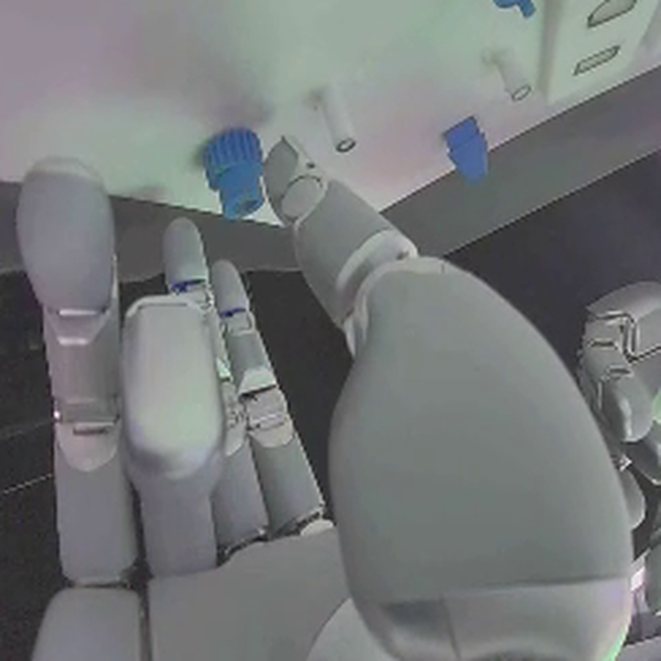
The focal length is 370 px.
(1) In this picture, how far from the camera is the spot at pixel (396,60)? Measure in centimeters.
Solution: 12
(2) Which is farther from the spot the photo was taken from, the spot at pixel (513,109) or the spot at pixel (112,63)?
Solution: spot at pixel (513,109)
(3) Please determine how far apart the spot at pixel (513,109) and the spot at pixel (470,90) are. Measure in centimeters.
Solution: 5
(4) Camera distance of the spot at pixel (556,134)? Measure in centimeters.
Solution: 24
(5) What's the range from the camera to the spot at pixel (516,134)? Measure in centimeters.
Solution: 21
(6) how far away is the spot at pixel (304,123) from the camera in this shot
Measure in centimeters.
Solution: 13
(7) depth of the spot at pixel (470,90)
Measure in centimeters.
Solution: 15
